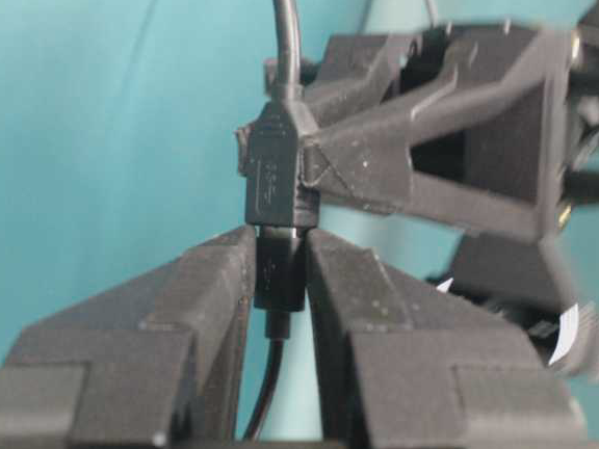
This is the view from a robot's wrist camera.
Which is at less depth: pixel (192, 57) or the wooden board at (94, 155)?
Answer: not in this picture
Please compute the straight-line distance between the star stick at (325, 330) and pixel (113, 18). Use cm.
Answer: not in frame
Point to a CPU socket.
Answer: not found
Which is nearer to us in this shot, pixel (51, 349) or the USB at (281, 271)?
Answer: pixel (51, 349)
